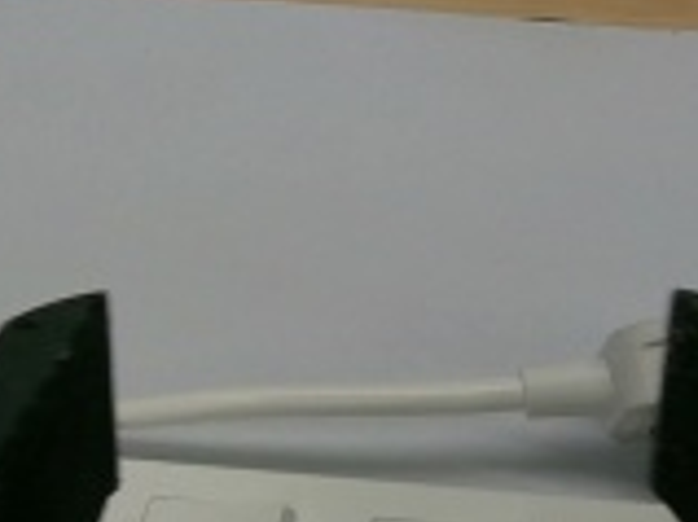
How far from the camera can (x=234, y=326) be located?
249 millimetres

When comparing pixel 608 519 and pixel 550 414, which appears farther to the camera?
pixel 550 414

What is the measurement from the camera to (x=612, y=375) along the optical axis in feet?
0.616

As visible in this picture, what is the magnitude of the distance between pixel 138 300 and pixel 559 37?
17.0 centimetres

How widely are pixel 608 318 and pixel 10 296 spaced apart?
0.541ft

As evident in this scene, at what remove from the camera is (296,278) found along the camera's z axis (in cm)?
26.1

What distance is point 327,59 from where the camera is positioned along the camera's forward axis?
1.122 ft

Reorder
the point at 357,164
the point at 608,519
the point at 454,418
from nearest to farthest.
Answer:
the point at 608,519
the point at 454,418
the point at 357,164

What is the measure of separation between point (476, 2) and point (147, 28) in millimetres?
135

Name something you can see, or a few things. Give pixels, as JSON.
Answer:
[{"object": "cable", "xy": [318, 405]}]

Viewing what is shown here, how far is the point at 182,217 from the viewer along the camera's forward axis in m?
0.287

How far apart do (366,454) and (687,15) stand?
24.1 centimetres

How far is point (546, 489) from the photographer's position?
0.663 feet

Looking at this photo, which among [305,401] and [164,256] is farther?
[164,256]

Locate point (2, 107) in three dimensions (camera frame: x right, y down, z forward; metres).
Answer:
(-0.130, -0.057, 0.352)

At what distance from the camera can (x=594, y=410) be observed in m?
0.193

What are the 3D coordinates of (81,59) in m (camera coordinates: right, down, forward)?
(-0.105, -0.079, 0.371)

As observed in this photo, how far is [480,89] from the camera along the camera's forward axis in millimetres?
314
